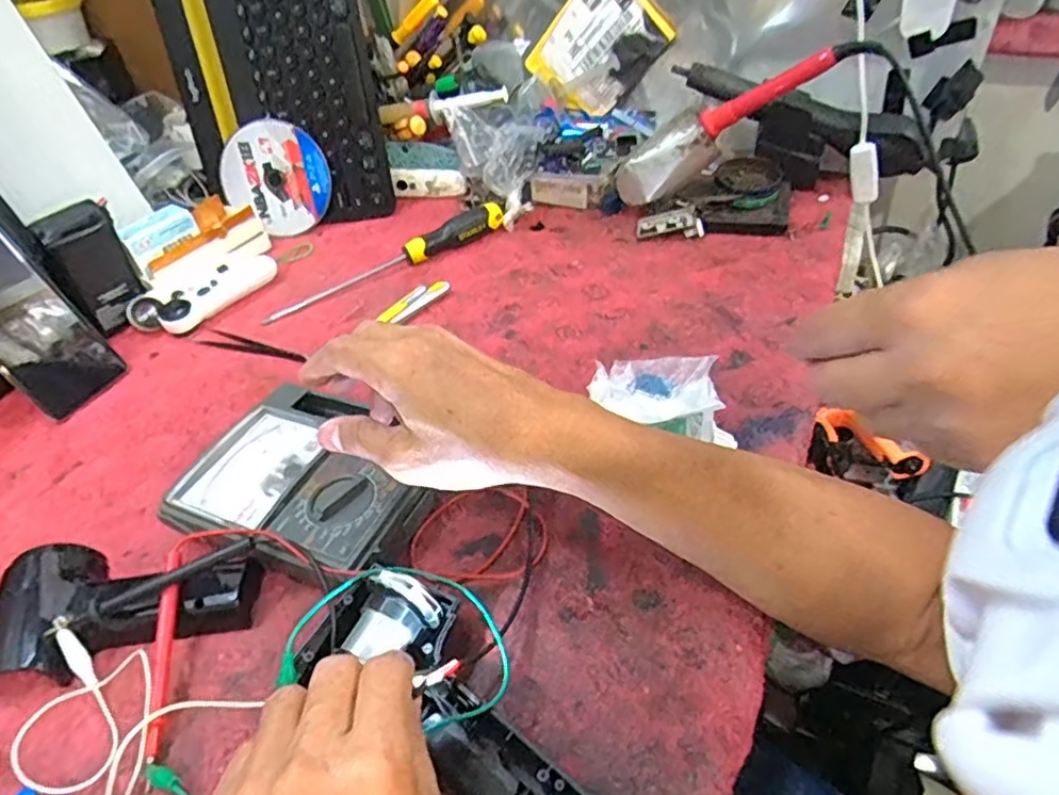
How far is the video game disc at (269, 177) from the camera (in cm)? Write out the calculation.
Opposite edges: (275, 119), (275, 237)
Actual size parallel to the image plane ≈ 12.4 cm
Size in the image = 237 − 119 = 118 px
Focal length ≈ 670 px
Distance from the camera = focal length × actual size / size in the image = 670 × 12.4 / 118 = 70.4 cm
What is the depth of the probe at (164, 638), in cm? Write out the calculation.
Opposite edges: (174, 546), (152, 761)
Actual size parallel to the image plane ≈ 11.4 cm
Size in the image = √((174 − 152)² + (761 − 546)²) = 216 px
Distance from the camera = focal length × actual size / size in the image = 670 × 11.4 / 216 = 35.4 cm
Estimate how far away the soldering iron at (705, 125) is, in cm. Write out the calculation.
Opposite edges: (629, 206), (854, 43)
Actual size parallel to the image plane ≈ 24.5 cm
Size in the image = √((854 − 629)² + (206 − 43)²) = 278 px
Distance from the camera = focal length × actual size / size in the image = 670 × 24.5 / 278 = 59.0 cm
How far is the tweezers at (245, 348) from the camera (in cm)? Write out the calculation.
Opposite edges: (197, 340), (307, 360)
Actual size parallel to the image plane ≈ 9.5 cm
Size in the image = √((307 − 197)² + (360 − 340)²) = 112 px
Distance from the camera = focal length × actual size / size in the image = 670 × 9.5 / 112 = 56.8 cm
